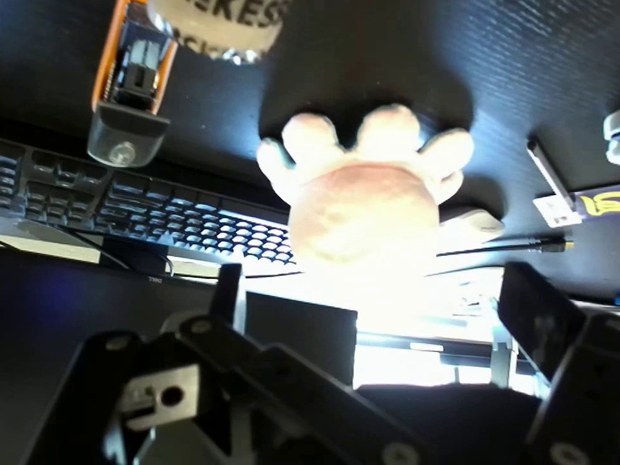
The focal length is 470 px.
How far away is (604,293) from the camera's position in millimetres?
935

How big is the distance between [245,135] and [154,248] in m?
0.27

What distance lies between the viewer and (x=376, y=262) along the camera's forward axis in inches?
13.49

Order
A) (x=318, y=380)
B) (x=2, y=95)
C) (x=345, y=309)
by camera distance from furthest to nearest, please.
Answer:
(x=345, y=309) > (x=2, y=95) > (x=318, y=380)

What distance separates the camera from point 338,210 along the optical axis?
1.102ft

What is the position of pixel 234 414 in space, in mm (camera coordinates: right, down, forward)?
(-16, 37, 96)

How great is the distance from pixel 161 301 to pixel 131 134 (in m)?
0.31

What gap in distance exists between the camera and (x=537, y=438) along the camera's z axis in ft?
0.25

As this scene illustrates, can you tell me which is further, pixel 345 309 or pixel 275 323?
pixel 345 309

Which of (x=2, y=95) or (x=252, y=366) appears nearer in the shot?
(x=252, y=366)

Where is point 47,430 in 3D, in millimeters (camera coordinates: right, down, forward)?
(-46, 35, 80)

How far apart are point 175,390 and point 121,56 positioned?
0.21 meters

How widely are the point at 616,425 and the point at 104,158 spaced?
23.7 centimetres

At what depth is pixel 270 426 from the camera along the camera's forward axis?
0.321 feet

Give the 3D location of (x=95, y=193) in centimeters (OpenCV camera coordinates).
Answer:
(-20.1, -3.7, 43.5)

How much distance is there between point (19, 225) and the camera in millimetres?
560

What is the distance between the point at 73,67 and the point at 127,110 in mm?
123

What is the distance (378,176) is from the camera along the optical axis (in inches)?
13.21

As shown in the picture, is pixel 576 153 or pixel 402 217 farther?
pixel 576 153

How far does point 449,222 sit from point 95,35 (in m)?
0.37

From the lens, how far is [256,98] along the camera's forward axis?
329 millimetres

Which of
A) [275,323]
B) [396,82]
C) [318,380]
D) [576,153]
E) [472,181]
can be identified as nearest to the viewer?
[318,380]

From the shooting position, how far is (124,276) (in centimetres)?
47.2
